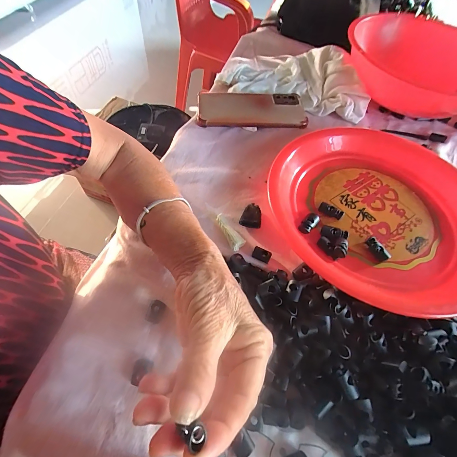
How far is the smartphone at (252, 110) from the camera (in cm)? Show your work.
Edges: (198, 110), (305, 112)
Actual size across the line of sight ≈ 16.6 cm
Apparent size = √((305 - 198)² + (112 - 110)²) = 107 px
Focal length ≈ 260 px
Distance = focal length × actual size / apparent size = 260 × 16.6 / 107 = 40.3 cm
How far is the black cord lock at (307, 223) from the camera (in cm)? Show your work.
Edges: (317, 214), (301, 232)
Actual size across the line of sight ≈ 2.7 cm
Apparent size = √((317 - 301)² + (232 - 214)²) = 24 px
Distance = focal length × actual size / apparent size = 260 × 2.7 / 24 = 29.2 cm
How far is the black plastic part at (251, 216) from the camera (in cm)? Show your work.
Edges: (252, 203), (252, 228)
Actual size across the line of sight ≈ 3.0 cm
Apparent size = 228 - 203 = 25 px
Distance = focal length × actual size / apparent size = 260 × 3.0 / 25 = 31.2 cm
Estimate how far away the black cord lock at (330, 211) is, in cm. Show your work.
Edges: (318, 206), (342, 216)
Actual size across the line of sight ≈ 3.0 cm
Apparent size = √((342 - 318)² + (216 - 206)²) = 26 px
Distance = focal length × actual size / apparent size = 260 × 3.0 / 26 = 30.0 cm
